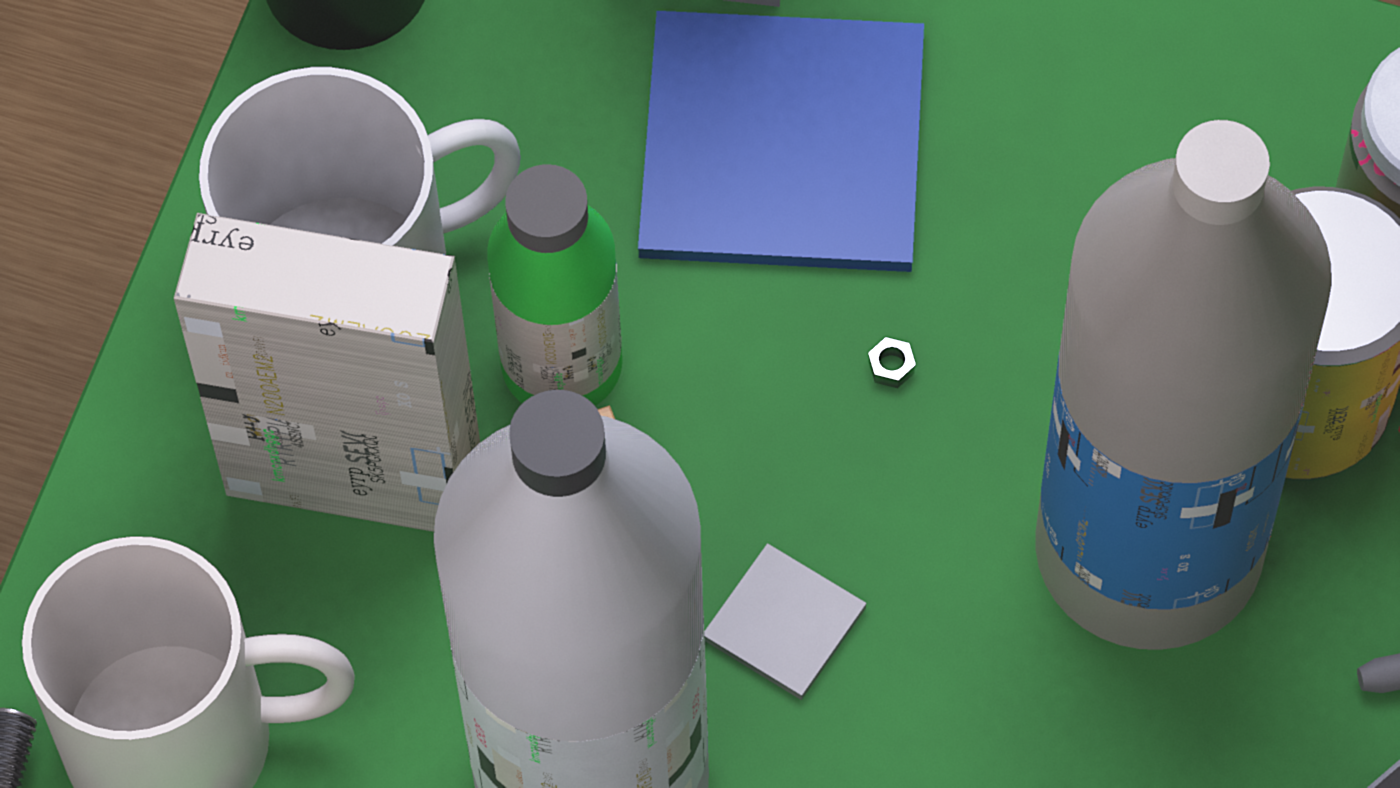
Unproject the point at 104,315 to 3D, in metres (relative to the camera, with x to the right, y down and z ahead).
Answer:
(-0.338, -0.044, 2.561)

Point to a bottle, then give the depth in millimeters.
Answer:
[1179,391], 1514 millimeters

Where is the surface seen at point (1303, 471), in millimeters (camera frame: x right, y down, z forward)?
(232, 30, 1738)

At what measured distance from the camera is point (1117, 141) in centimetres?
181.4

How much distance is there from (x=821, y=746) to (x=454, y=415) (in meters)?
0.189

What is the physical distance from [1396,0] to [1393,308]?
1.011m

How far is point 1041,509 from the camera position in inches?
66.96

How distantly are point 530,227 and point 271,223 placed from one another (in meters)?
0.185

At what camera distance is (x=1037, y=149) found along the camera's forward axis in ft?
5.947

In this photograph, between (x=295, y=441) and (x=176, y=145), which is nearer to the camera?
(x=295, y=441)

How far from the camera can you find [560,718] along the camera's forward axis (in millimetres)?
1523

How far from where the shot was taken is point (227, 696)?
1.619 m

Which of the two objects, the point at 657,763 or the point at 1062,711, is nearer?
the point at 657,763

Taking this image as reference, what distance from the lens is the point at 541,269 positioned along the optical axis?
5.471 ft

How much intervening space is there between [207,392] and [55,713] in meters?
0.137

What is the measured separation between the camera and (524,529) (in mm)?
1444

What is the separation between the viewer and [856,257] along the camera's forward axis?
5.852 ft

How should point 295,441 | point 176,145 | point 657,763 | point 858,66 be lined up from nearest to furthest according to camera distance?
point 657,763
point 295,441
point 858,66
point 176,145
